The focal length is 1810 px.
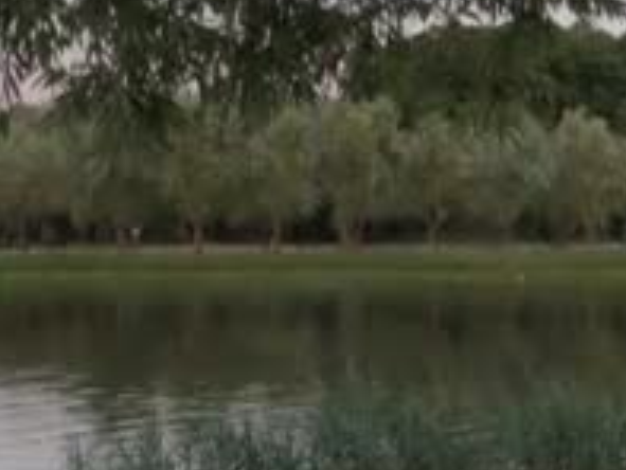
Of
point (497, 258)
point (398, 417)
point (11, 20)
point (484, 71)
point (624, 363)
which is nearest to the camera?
point (11, 20)

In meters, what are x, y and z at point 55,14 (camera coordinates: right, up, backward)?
(-1.17, 1.01, -8.19)

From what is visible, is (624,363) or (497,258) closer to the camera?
(624,363)

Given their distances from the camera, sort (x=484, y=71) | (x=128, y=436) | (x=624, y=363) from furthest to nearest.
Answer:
(x=624, y=363)
(x=128, y=436)
(x=484, y=71)

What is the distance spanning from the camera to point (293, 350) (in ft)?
132

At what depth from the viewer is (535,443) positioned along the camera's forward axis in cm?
1494

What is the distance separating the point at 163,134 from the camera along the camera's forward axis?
9.23m

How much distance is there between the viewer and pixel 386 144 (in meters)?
60.7

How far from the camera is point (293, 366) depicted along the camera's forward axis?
36.6 m

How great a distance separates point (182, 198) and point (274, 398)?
49404 mm

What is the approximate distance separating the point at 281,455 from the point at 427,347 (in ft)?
84.9

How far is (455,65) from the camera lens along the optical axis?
10525 mm

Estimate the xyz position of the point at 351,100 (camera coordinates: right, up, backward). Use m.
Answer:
(0.22, 0.77, -10.39)

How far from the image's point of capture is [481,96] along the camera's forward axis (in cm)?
1058

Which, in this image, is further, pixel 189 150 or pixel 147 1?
pixel 189 150

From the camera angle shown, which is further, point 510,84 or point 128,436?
point 128,436

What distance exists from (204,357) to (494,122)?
28694mm

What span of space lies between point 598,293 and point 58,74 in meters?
53.2

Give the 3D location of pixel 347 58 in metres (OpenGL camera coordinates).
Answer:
(0.19, 0.98, -10.06)

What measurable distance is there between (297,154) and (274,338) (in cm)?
3279

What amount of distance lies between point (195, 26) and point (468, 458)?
21.2 ft

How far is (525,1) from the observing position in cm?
1045

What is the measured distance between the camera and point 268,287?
6723 centimetres
